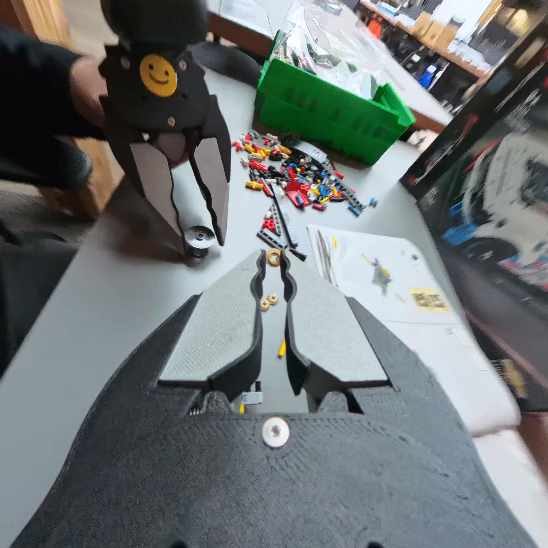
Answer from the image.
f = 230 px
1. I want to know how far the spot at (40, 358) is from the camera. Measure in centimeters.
16 centimeters
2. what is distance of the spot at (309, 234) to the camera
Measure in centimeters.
32 centimeters
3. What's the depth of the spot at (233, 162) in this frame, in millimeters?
355 millimeters
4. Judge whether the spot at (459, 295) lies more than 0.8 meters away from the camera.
no
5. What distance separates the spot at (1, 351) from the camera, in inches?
8 inches
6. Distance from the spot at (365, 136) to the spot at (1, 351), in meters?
0.61 meters
